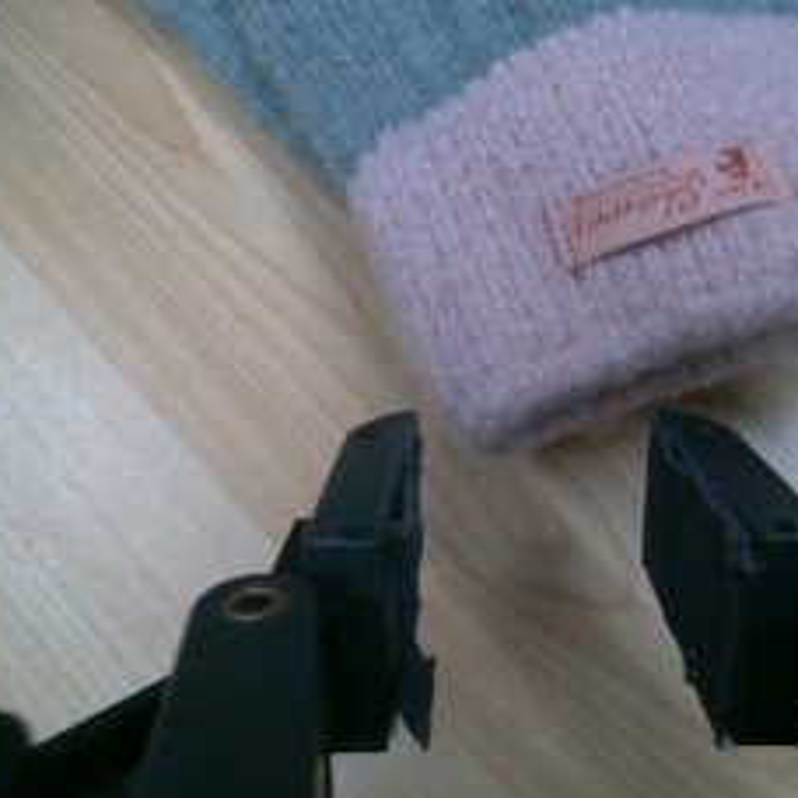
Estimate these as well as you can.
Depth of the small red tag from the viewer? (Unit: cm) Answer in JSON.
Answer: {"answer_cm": 10.2}
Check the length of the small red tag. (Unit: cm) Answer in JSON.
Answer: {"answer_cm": 3.1}
